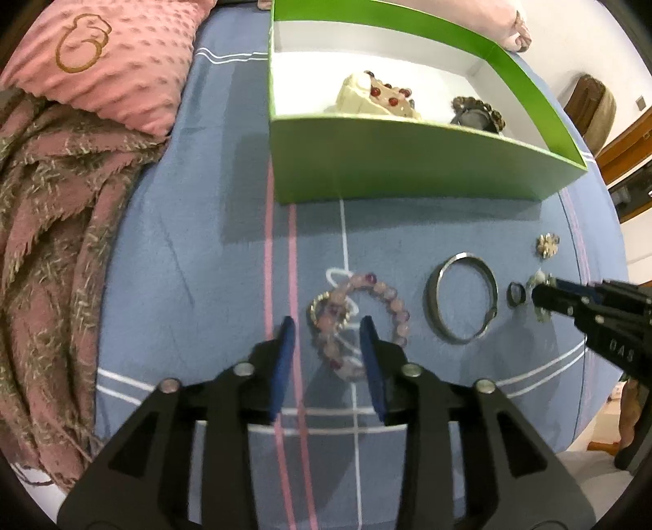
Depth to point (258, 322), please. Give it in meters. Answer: Approximately 0.131 metres
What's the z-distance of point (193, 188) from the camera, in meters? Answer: Approximately 0.145 metres
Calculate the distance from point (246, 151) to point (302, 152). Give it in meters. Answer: Approximately 0.075 metres
